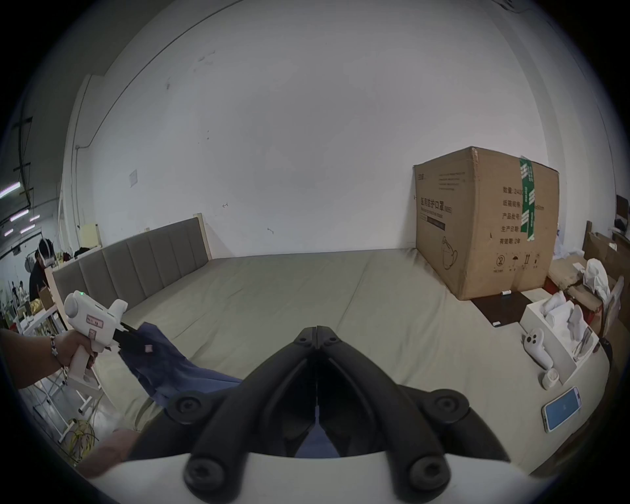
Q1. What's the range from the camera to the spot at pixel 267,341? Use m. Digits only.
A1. 0.46

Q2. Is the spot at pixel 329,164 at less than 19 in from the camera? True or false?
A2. false

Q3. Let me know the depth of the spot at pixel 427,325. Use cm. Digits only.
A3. 43

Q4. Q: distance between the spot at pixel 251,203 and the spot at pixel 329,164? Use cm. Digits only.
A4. 57

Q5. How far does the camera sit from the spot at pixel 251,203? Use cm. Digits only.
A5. 118

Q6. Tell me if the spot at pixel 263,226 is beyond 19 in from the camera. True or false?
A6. true

